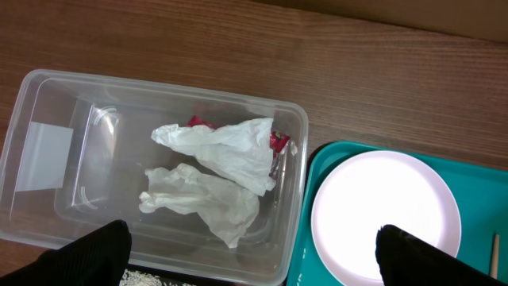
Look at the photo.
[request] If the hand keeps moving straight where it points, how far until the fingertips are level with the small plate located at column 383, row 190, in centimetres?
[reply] 21.1 cm
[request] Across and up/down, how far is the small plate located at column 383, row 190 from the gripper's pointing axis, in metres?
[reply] Right 0.173 m and down 0.135 m
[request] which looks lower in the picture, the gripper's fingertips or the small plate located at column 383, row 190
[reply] The gripper's fingertips
